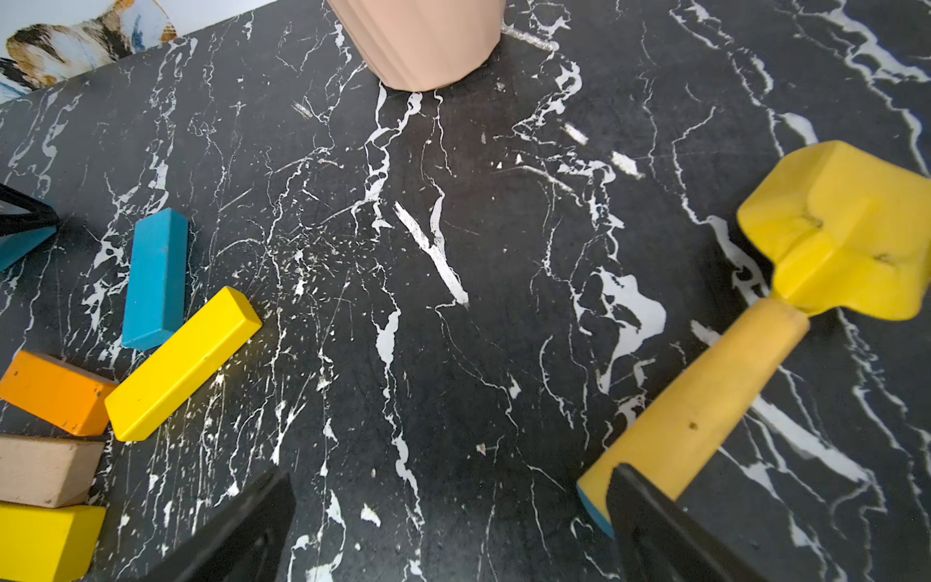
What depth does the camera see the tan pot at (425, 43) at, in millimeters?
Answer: 198mm.
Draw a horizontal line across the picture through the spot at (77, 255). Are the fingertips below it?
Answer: Yes.
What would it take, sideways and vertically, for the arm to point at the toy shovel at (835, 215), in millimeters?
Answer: Right 149mm, up 57mm.
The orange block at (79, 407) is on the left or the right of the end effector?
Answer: Left.
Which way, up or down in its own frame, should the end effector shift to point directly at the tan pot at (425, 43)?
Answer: Up.
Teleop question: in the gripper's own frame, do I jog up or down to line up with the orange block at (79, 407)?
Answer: Down.
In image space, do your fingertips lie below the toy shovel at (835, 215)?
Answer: Yes.
